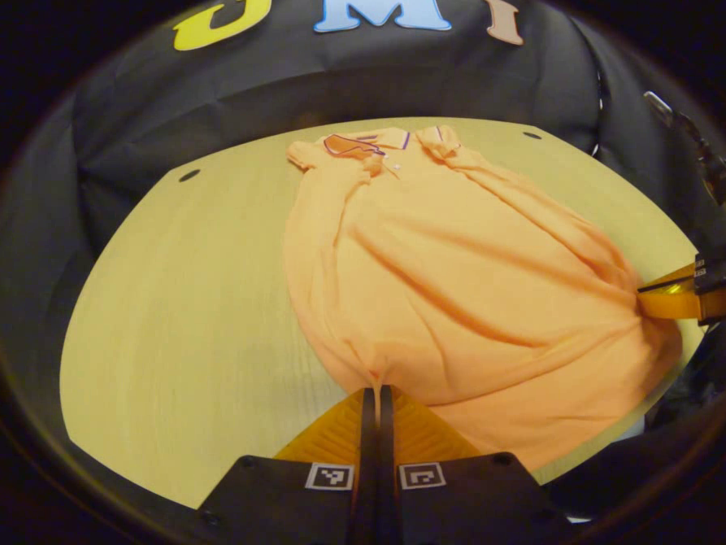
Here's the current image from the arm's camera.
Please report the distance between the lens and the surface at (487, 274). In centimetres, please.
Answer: 20.2 centimetres
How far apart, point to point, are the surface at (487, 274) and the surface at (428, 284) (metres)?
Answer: 0.056 metres
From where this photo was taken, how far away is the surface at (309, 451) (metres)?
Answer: 0.077 metres
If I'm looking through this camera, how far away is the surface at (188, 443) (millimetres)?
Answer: 122 millimetres
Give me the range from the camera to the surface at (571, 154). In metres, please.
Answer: 0.453 metres
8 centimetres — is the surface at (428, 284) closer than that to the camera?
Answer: no
